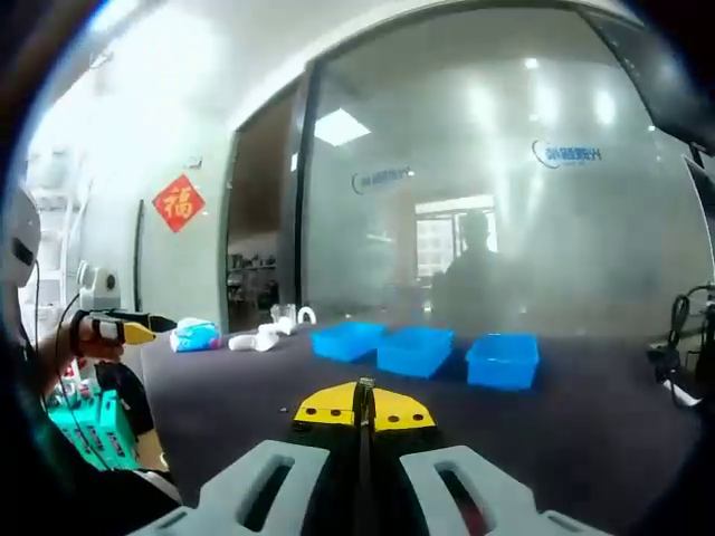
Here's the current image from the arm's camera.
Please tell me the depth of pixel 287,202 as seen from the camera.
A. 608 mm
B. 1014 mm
B. 1014 mm
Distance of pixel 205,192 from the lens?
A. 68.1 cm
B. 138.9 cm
B. 138.9 cm
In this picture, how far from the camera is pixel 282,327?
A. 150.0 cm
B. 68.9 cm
B. 68.9 cm
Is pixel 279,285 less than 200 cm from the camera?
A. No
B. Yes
B. Yes
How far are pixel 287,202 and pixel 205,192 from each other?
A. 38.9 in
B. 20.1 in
A. 38.9 in
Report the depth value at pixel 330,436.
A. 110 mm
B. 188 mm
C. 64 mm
C. 64 mm
